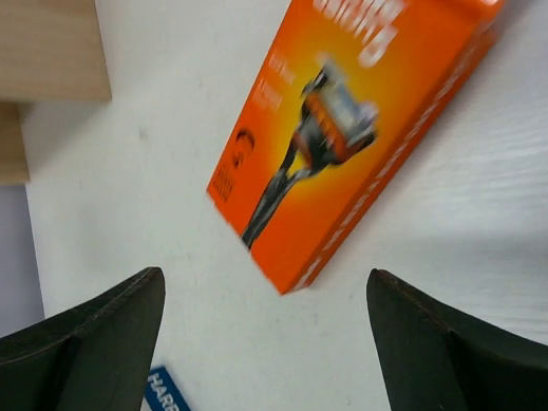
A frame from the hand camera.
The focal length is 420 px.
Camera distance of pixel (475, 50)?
Approximately 17.2 centimeters.
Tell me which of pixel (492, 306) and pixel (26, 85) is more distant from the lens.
Pixel (26, 85).
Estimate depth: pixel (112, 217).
Approximately 48.7 centimeters.
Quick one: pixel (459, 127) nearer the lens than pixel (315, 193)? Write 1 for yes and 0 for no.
1
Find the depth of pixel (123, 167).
Approximately 45.2 centimeters.
